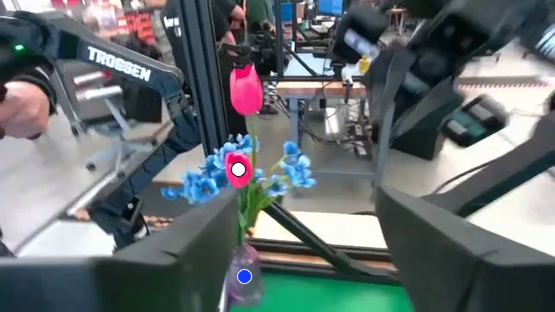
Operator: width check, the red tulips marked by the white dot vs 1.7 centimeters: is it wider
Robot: yes
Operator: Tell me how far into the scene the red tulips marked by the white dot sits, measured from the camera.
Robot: 32.3 centimeters
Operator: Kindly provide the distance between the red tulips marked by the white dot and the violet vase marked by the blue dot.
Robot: 24.6 centimeters
